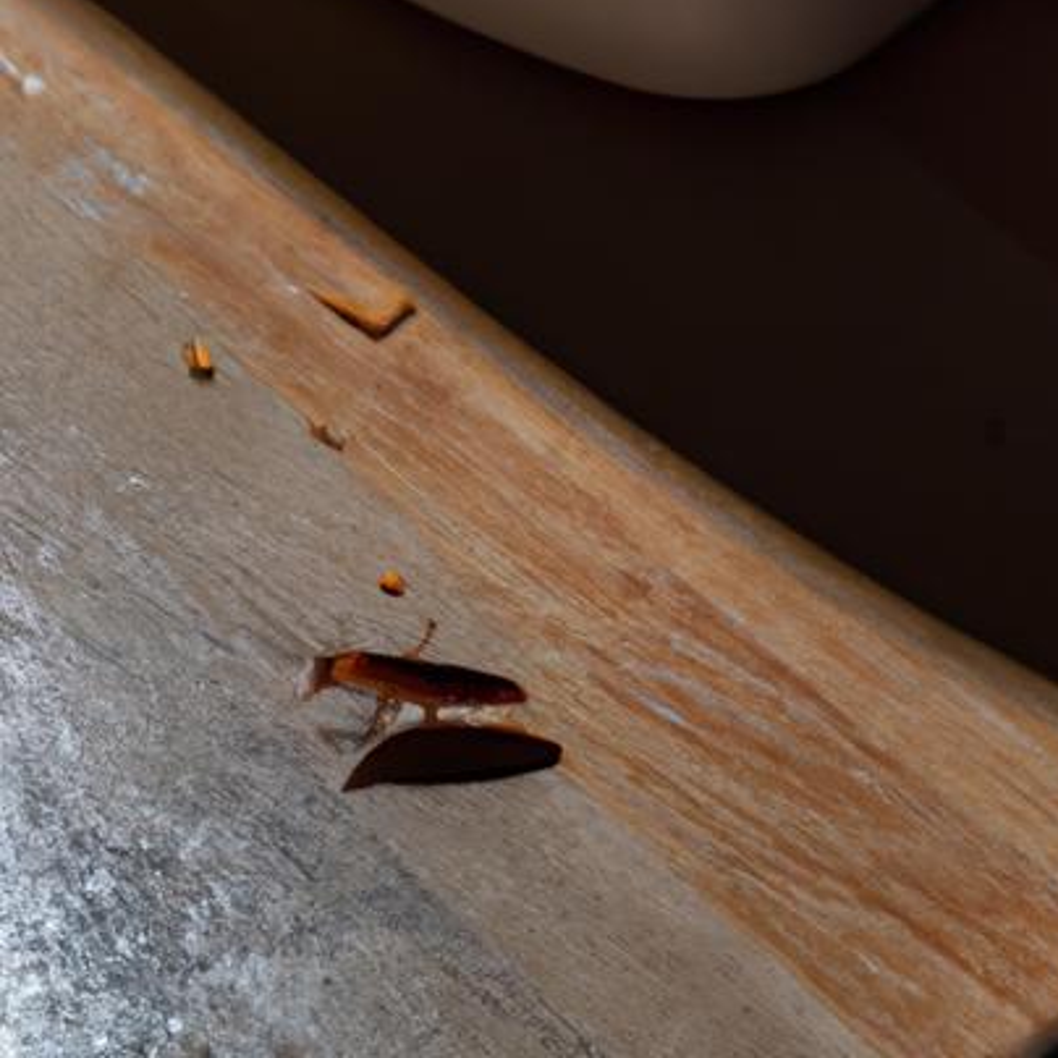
camera range to the brown cockroach on wood at [407, 682]: 264 mm
camera depth of the scattered crumb at [367, 312]: 275 mm
the brown cockroach on wood at [407, 682] actual length: 15 mm
